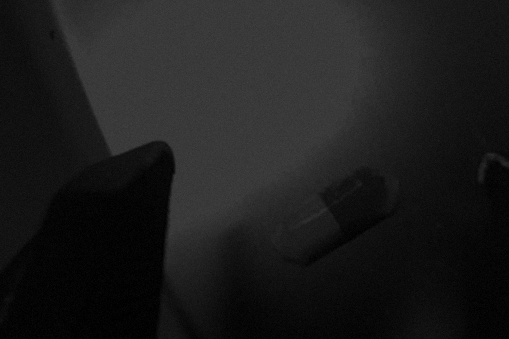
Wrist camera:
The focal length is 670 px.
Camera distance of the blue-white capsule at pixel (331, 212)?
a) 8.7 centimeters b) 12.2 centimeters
b
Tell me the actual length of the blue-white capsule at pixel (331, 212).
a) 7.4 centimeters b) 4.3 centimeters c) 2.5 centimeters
c
